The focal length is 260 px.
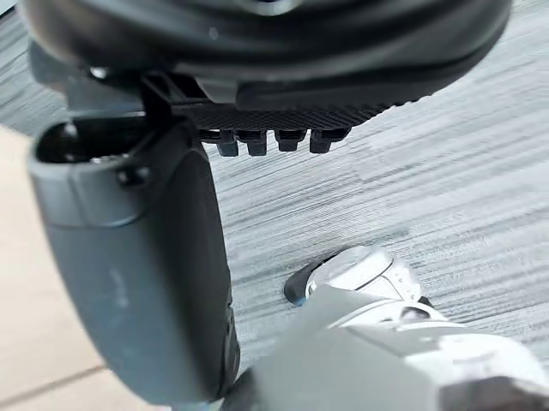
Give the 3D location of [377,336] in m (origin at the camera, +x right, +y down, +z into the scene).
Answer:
(0.037, 0.048, 0.097)

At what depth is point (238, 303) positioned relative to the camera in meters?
0.608

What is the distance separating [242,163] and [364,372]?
635mm

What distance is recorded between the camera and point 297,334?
125mm

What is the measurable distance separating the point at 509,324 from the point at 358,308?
0.520m

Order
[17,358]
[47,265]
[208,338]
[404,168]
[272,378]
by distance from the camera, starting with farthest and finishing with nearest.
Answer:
[404,168] → [47,265] → [17,358] → [272,378] → [208,338]

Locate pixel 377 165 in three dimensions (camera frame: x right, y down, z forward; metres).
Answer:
(0.219, -0.097, 0.583)

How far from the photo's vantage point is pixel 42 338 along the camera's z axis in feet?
1.331

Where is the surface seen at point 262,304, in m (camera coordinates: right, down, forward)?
(-0.040, 0.218, 0.591)

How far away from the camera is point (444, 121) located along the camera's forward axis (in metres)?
0.561

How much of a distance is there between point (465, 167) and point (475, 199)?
6.8 cm

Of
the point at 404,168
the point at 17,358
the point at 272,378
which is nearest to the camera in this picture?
the point at 272,378

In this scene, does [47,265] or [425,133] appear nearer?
[47,265]

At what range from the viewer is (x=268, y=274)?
0.601 meters

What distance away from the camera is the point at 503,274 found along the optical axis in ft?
1.561

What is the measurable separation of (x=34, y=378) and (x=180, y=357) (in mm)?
516

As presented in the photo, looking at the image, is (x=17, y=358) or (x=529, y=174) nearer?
(x=17, y=358)

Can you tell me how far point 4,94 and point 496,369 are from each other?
1653 mm

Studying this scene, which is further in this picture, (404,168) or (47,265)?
(404,168)

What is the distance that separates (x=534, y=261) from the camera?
465mm

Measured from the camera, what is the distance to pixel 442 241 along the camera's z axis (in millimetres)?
515

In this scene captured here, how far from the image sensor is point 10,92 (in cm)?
105.1

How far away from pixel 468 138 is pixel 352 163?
0.775 ft
